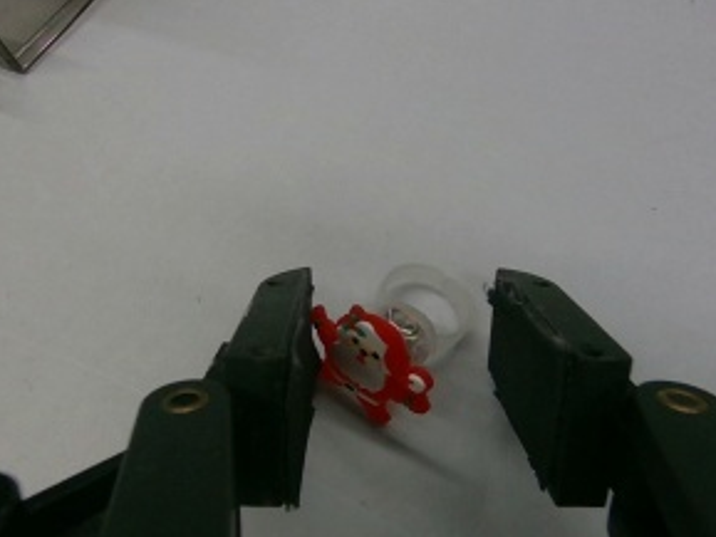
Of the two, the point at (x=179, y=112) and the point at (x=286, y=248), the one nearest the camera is the point at (x=286, y=248).
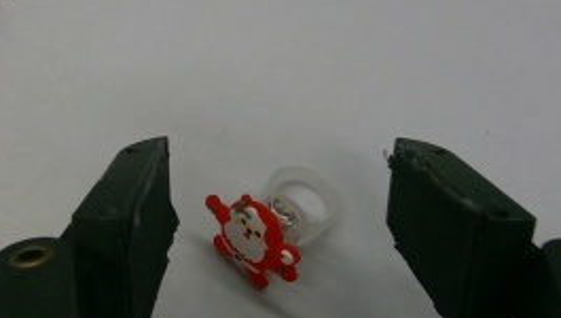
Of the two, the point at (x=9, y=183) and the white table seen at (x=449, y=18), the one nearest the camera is the point at (x=9, y=183).
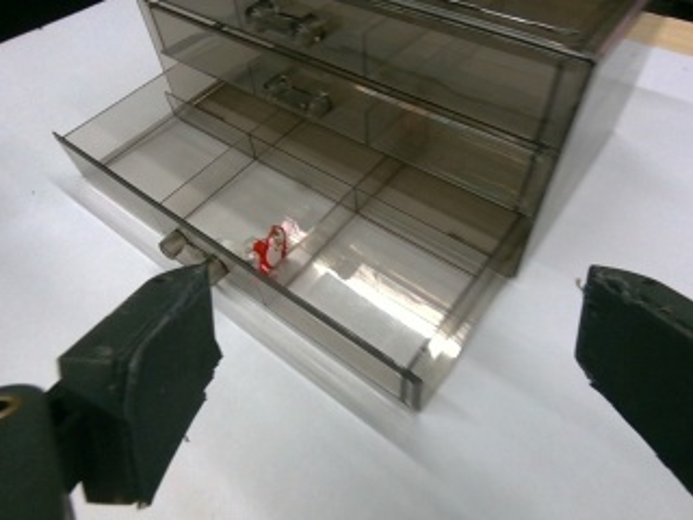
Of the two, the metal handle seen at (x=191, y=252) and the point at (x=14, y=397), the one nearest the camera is the point at (x=14, y=397).
